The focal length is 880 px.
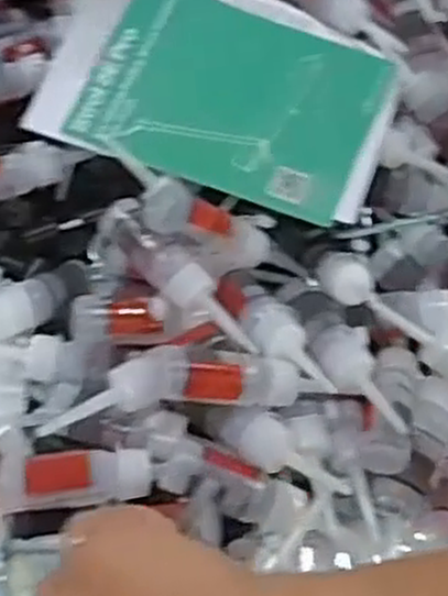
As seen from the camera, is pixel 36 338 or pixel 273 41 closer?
pixel 36 338

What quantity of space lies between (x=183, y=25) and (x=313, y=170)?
0.417 ft

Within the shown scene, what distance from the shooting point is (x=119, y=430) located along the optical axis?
46.4cm

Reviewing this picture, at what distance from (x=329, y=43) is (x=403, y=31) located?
62mm

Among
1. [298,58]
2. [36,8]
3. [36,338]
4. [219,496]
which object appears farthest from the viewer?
[36,8]

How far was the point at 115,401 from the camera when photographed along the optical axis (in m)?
0.457

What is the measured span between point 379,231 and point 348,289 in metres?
0.070

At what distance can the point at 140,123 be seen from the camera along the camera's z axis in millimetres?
537

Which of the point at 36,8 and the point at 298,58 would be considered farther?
the point at 36,8

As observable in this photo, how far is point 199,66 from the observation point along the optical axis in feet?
1.797

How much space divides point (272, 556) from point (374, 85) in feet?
0.904

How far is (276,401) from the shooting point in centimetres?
45.6

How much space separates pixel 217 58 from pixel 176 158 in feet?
0.241

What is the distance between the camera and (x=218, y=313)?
0.478 m

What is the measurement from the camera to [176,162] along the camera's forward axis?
0.531 m

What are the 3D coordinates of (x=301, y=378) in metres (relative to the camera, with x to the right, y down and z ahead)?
(0.039, 0.041, 0.454)

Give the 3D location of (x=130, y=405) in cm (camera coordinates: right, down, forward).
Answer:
(-4.6, 5.2, 45.5)

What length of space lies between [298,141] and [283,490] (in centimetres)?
20.8

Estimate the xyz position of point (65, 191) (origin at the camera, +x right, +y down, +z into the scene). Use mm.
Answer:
(-100, -68, 569)

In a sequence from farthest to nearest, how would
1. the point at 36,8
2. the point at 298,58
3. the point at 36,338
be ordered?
the point at 36,8 > the point at 298,58 > the point at 36,338

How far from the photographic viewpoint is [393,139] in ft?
1.705

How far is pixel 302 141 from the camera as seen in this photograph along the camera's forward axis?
1.745 ft
